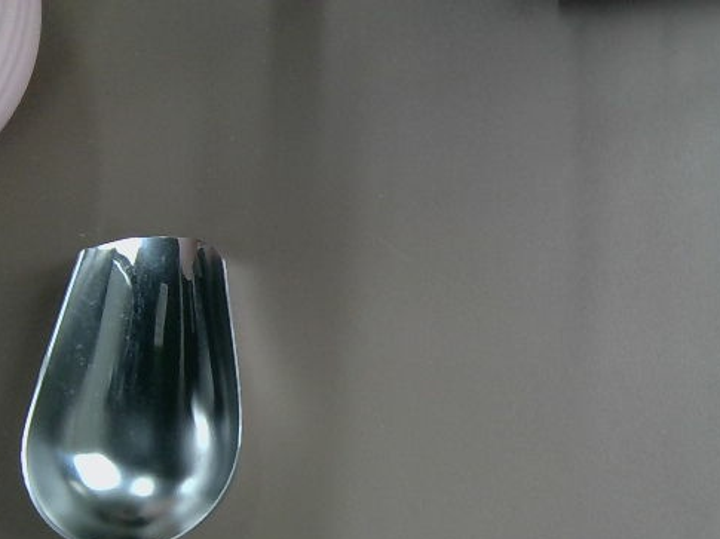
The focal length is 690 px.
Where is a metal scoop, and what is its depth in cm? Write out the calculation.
Location: (129, 403)
Opposite edges: (21, 474), (233, 474)
Span in pixels = 233 - 21 = 212 px
Actual span: about 9.1 cm
Depth = focal length * actual span / span in pixels = 690 * 9.1 / 212 = 29.6 cm
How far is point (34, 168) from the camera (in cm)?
34.3
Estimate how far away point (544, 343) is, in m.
0.339
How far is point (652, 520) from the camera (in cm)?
33.9
